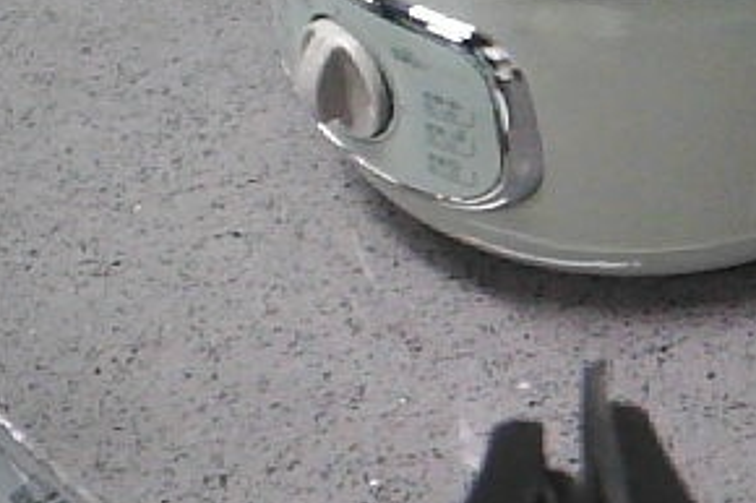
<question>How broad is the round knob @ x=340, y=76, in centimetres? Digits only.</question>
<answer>3.5</answer>
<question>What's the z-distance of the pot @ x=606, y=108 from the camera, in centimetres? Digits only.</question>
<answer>35.8</answer>
